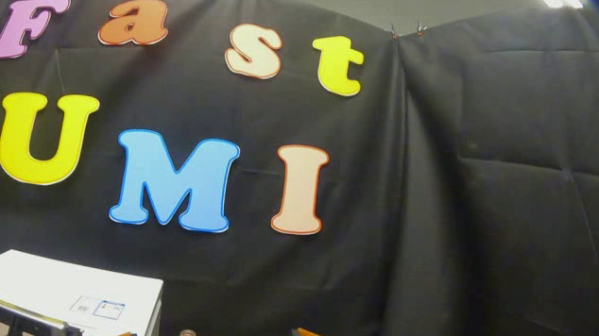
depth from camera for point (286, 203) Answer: 35.3 in
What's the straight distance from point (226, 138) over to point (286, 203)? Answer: 11.0 in
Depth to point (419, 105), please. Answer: 38.6 in
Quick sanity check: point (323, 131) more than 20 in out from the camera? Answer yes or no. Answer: yes
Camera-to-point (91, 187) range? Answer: 27.2 in
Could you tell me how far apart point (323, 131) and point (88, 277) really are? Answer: 31.8 in
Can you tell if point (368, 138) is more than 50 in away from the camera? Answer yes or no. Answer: no
